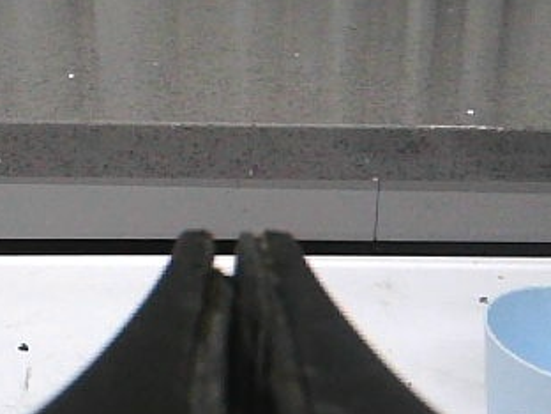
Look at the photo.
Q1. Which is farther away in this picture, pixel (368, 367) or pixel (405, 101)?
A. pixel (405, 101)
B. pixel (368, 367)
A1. A.

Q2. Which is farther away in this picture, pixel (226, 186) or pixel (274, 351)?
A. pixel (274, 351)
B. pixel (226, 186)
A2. B.

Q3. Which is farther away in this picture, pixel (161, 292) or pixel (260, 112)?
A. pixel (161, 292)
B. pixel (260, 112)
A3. B.

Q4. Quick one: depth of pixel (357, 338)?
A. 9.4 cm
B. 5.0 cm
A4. A.

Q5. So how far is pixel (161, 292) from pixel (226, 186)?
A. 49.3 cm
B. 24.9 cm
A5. A.

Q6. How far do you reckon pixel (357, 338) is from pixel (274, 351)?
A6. 0.9 cm

